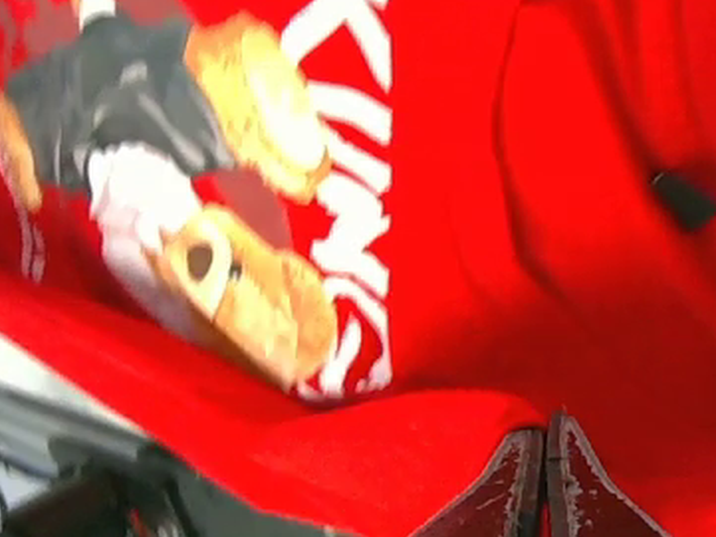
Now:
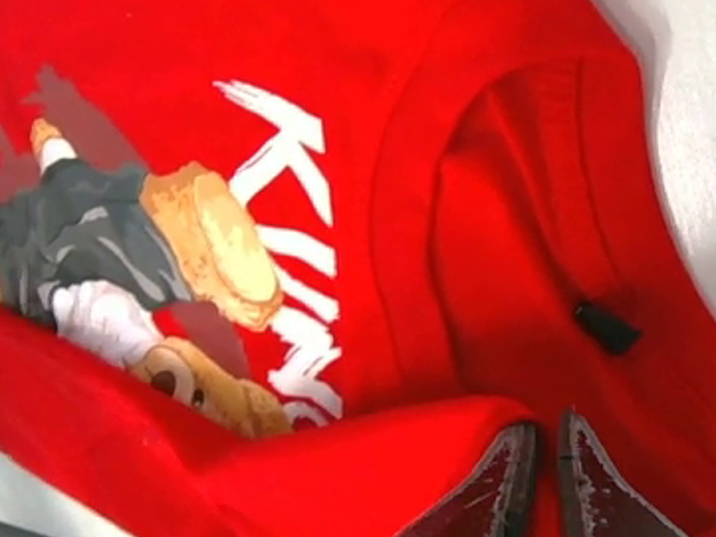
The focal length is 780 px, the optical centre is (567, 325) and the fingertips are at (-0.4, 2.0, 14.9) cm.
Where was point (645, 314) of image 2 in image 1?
out of view
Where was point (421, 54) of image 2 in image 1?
out of view
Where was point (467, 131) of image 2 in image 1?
out of view
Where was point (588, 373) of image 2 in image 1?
[656, 256]
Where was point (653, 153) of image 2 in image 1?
out of view
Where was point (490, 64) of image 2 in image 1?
out of view
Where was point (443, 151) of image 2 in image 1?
[520, 1]
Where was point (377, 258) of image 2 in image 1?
[437, 130]
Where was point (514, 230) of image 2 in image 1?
[589, 85]
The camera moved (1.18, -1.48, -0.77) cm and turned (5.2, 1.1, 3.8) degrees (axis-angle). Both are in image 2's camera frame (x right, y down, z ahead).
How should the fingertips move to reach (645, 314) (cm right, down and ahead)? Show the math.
Match in image 1: out of view, so can't triangulate
Estimated depth ≈ 18.3 cm
Right of the camera = (x − centre x) × depth / focal length = (645 − 567) × 18.3 / 780 = 1.8 cm
Down from the camera = (y − centre y) × depth / focal length = (314 − 325) × 18.3 / 780 = -0.3 cm
From the fingertips = (right, down, depth) − fingertips = (1.8, -0.3, 18.3) − (-0.4, 2.0, 14.9) = (2.2, -2.3, 3.4) cm
Between the fingers? no
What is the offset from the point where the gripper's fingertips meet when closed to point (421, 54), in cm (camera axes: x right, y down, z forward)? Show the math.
Match in image 1: out of view, so can't triangulate
Estimated depth ≈ 18.7 cm
Right of the camera = (x − centre x) × depth / focal length = (421 − 567) × 18.7 / 780 = -3.5 cm
Down from the camera = (y − centre y) × depth / focal length = (54 − 325) × 18.7 / 780 = -6.5 cm
From the fingertips = (right, down, depth) − fingertips = (-3.5, -6.5, 18.7) − (-0.4, 2.0, 14.9) = (-3.1, -8.5, 3.8) cm
Between the fingers? no
